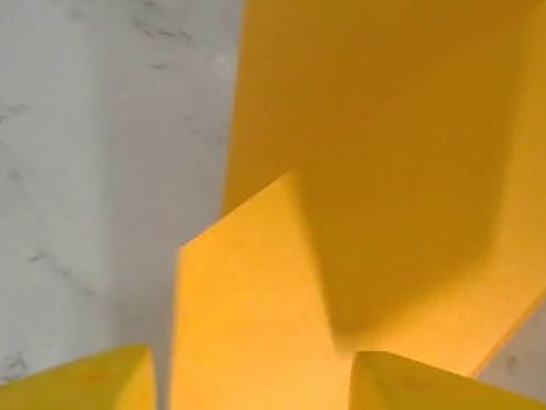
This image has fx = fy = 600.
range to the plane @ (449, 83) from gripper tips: 0.054 meters
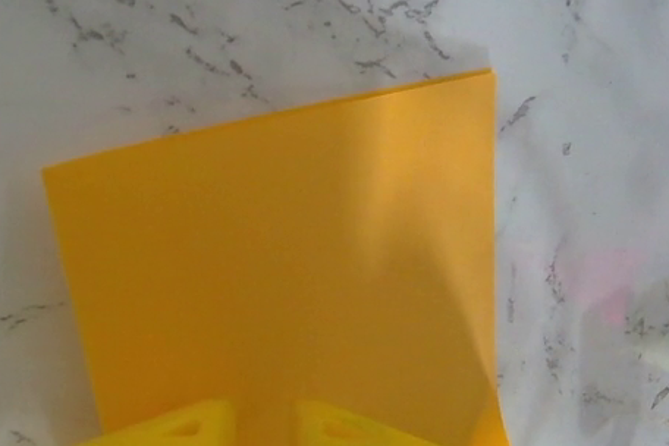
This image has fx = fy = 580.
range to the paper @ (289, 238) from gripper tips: 0.032 meters
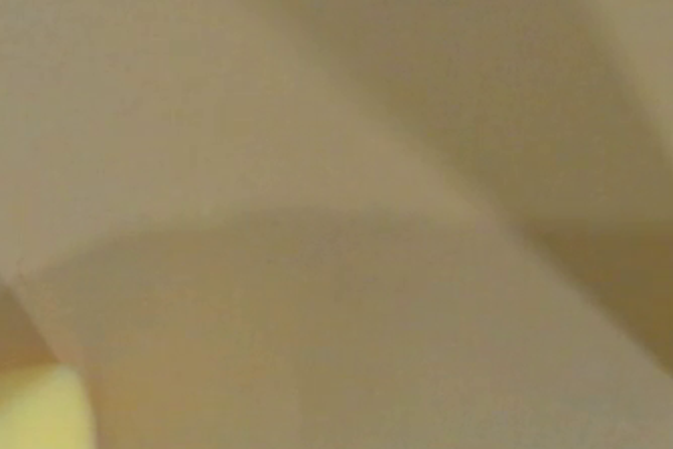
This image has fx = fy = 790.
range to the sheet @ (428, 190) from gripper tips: 0.028 meters
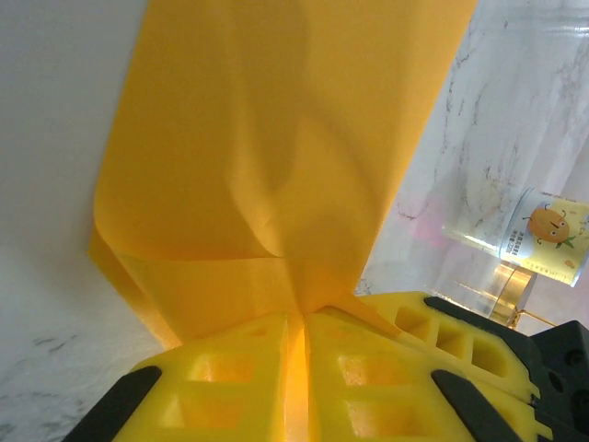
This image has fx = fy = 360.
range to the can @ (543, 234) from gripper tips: 0.304 meters
